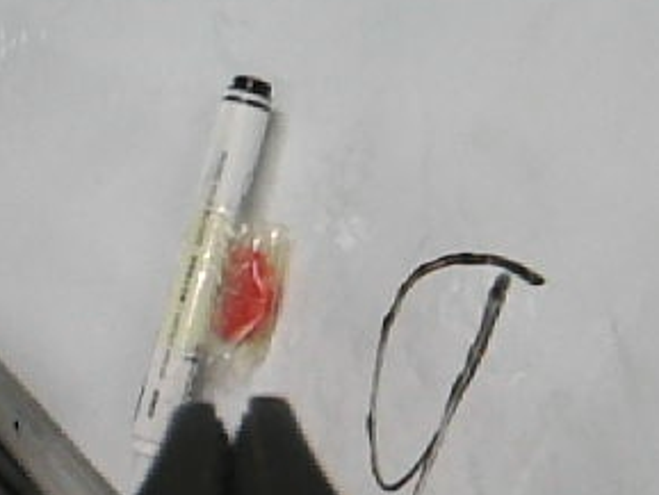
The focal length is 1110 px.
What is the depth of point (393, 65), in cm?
32.8
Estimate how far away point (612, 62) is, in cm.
28.2
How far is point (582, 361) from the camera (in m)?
0.270
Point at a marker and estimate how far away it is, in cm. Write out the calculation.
Position in the image: (245, 117)
Edge pixels: (151, 453), (254, 79)
Apparent size = sqrt((254 - 151)**2 + (453 - 79)**2) = 388 px
True size ~ 11.9 cm
Depth = focal length * true size / apparent size = 1110 * 11.9 / 388 = 34.0 cm
